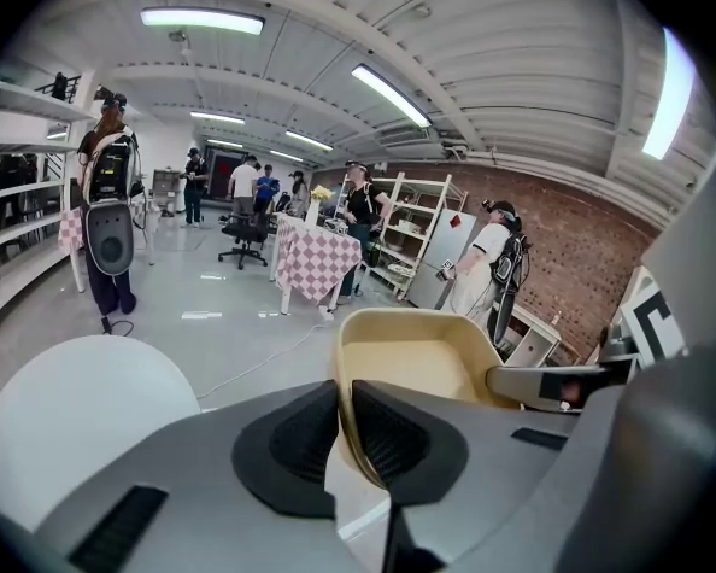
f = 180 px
What's the camera's distance to pixel x=238, y=305 (cm)? Say it as you would aloud. One hundred thirty-nine centimetres.
What's the camera's distance to pixel x=238, y=337 (cm)? Say it as you would aloud. One hundred nine centimetres.
What's the camera's distance to pixel x=333, y=234 (cm)? Say it as you would aloud. One hundred forty centimetres.
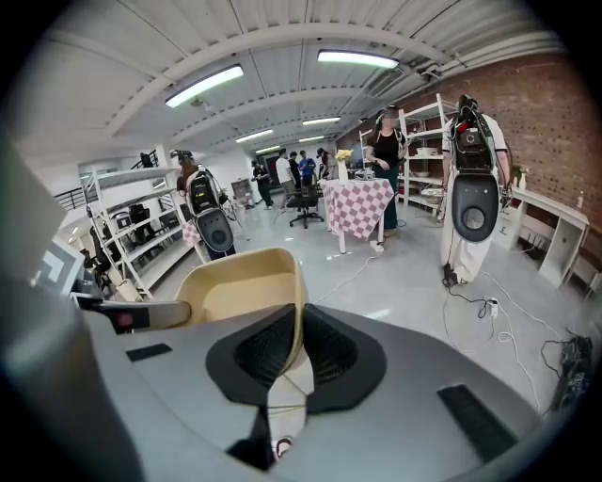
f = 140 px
What's the camera's distance to pixel x=269, y=227 (cm)? Say it as you would aloud. Three hundred one centimetres.
What's the camera's distance to pixel x=170, y=259 (cm)? Say it as you would aloud. Two hundred three centimetres.
What's the camera's distance to pixel x=386, y=141 (cm)? Say it as you would aloud. One hundred twenty-seven centimetres.
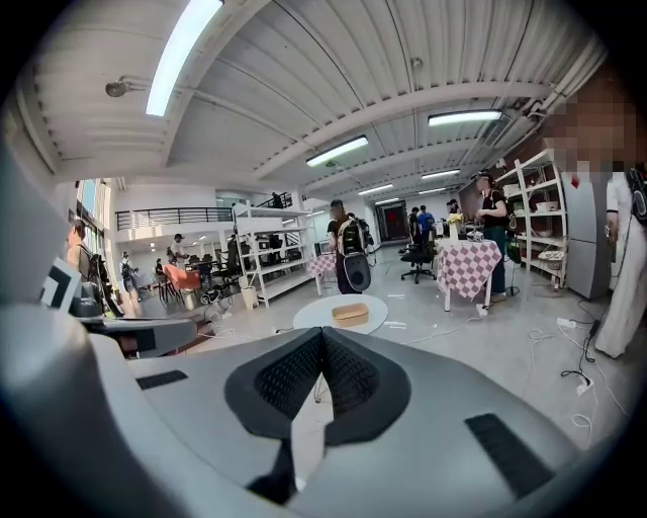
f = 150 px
What's the camera's distance to pixel x=283, y=116 (cm)? Say it as you would aloud. One hundred seventy-one centimetres.
What's the camera's distance to pixel x=353, y=125 (cm)? Say it as you would aloud. One hundred eighty-six centimetres.
What's the camera's distance to pixel x=341, y=176 (cm)? Say it as you would aloud. Four hundred six centimetres.
